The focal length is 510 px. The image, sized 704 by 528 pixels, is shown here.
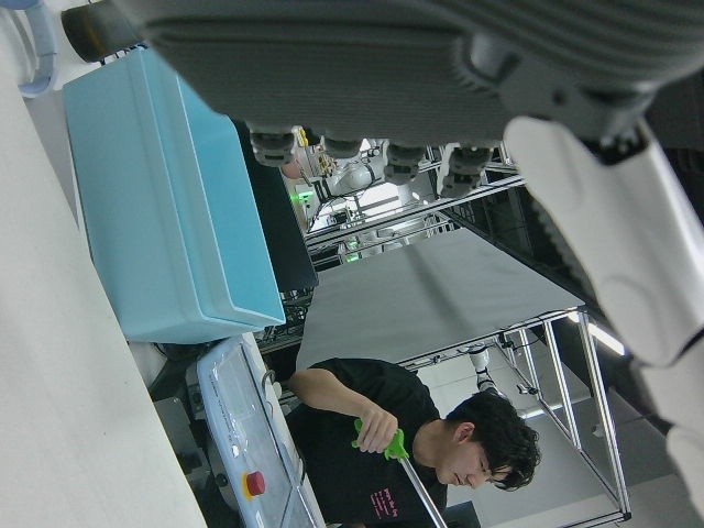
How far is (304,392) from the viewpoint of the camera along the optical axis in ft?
3.838

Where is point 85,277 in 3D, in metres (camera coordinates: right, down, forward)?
(-0.257, 0.015, 0.486)

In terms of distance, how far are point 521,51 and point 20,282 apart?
438 millimetres

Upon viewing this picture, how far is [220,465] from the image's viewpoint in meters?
0.649

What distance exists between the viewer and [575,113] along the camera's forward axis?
7.2cm

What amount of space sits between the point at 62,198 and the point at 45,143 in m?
0.075

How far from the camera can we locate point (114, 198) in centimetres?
54.5

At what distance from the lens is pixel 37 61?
1.772ft

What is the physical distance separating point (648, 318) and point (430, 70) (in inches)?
2.08

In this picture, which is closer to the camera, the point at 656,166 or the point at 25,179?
the point at 656,166

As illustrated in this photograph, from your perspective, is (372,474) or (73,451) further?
(372,474)

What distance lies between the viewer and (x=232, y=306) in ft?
1.777

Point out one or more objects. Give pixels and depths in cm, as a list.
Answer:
- person [385,439]: 106.2 cm

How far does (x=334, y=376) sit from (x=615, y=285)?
3.977 ft

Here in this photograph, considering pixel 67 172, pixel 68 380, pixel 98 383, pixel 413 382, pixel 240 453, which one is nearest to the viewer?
pixel 68 380

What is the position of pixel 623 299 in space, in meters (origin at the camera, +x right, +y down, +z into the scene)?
(0.044, 0.006, 0.083)

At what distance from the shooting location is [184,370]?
0.675 meters

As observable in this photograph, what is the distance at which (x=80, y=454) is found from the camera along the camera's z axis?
1.330 feet
